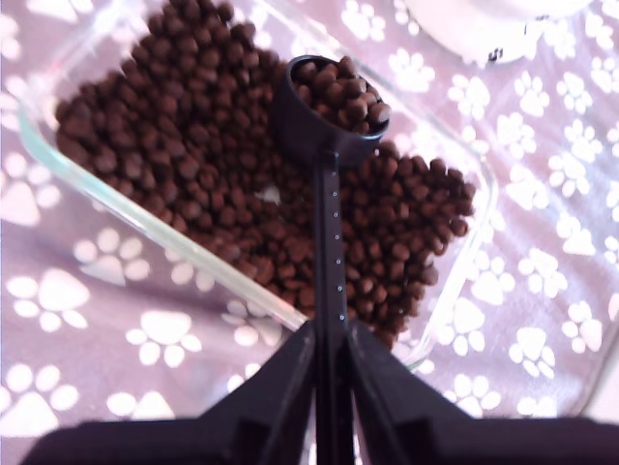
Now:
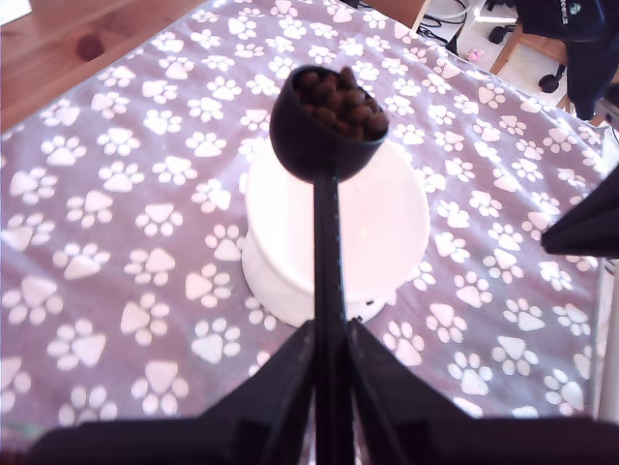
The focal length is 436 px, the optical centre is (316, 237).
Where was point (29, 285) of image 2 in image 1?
out of view
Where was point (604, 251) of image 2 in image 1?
out of view
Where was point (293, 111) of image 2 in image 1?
moved
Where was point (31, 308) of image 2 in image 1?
out of view
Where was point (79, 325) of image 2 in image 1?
out of view
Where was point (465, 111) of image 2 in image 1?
out of view
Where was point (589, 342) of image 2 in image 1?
out of view
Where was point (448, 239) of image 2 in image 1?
[596, 25]
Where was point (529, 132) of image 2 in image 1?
out of view
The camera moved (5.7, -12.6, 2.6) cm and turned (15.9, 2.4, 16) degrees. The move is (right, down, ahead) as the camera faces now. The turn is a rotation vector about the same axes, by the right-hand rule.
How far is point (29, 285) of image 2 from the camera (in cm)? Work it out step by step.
In image 1: out of view, so can't triangulate
Estimated depth ≈ 28.6 cm
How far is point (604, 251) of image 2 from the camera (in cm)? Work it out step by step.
In image 1: out of view, so can't triangulate
Estimated depth ≈ 22.8 cm
